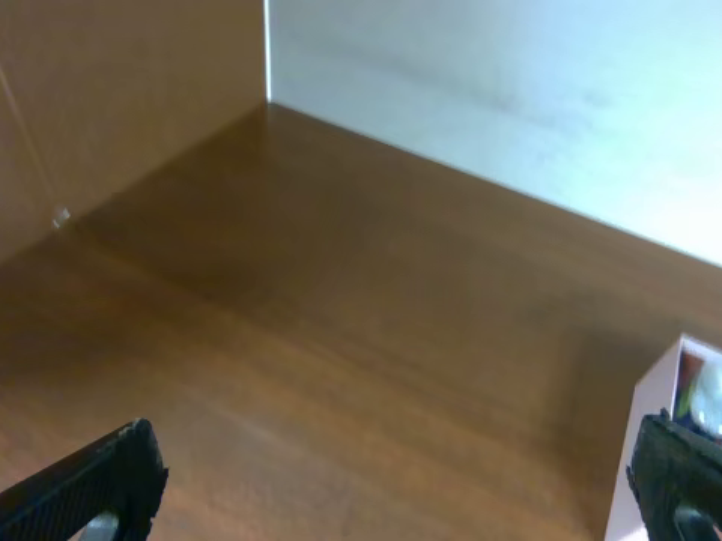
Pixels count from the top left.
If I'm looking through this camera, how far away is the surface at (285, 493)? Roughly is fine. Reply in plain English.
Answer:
Roughly 0.41 meters.
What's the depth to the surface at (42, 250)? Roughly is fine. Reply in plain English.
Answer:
0.58 meters, roughly.
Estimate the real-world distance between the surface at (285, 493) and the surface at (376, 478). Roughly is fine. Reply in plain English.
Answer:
They're about 0.08 meters apart.
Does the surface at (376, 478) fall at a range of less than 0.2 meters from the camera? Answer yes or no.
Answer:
No
